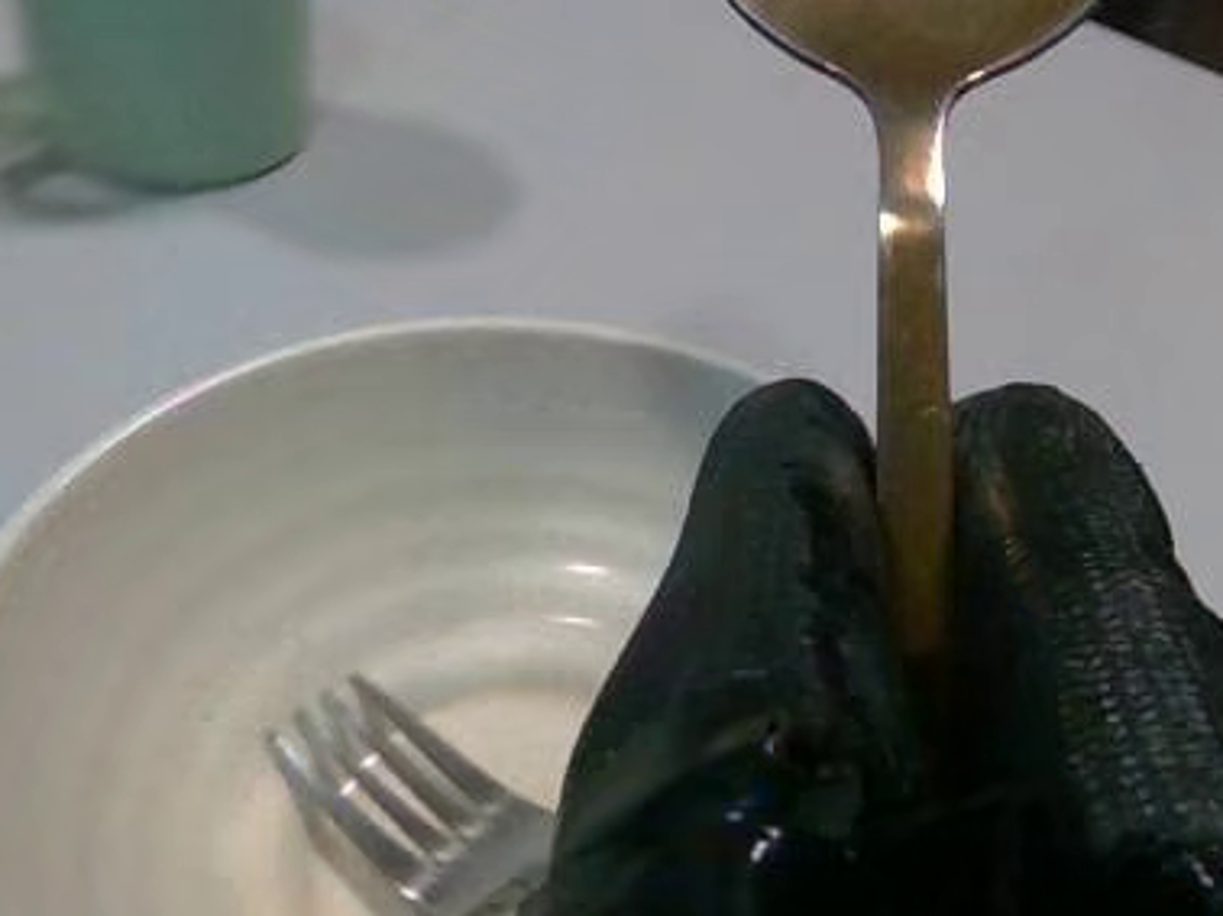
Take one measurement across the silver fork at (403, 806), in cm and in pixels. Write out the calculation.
Actual size ≈ 2.4 cm
Edges: (365, 859), (450, 744)
Size in the image = √((450 - 365)² + (859 - 744)²) = 143 px
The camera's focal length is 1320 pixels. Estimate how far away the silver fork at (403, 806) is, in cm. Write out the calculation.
Depth = focal length · actual size / size in the image = 1320 · 2.4 / 143 = 22.2 cm
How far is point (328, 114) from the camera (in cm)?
41.0
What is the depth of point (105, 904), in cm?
17.5
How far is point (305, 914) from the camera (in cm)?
19.9
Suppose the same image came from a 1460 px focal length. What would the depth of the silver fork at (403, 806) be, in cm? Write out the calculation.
Depth = focal length · actual size / size in the image = 1460 · 2.4 / 143 = 24.5 cm
